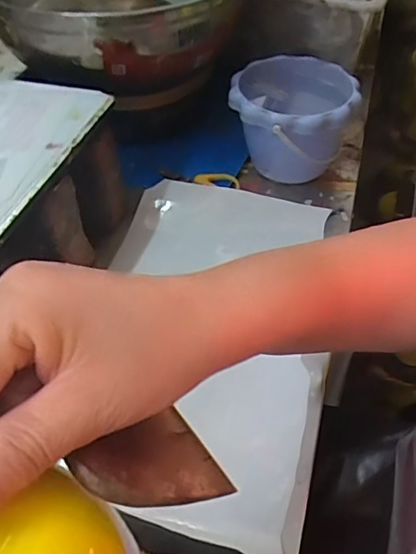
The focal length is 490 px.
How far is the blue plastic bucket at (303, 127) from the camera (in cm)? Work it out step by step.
Opposite edges: (227, 100), (361, 100)
Real span ≈ 17.3 cm
Apparent span = 361 - 227 = 134 px
Distance from the camera = focal length * real span / apparent span = 490 * 17.3 / 134 = 63.3 cm
